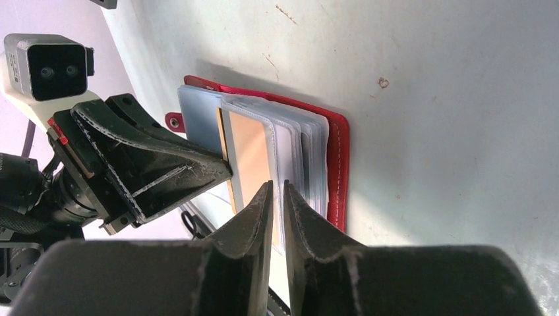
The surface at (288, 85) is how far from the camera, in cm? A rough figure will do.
14 cm
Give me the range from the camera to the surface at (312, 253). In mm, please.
64 mm
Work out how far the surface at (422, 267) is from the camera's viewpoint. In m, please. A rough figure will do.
0.03 m
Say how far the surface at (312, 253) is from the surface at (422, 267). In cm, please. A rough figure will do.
3 cm
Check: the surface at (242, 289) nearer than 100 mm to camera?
yes
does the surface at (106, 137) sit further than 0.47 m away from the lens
no
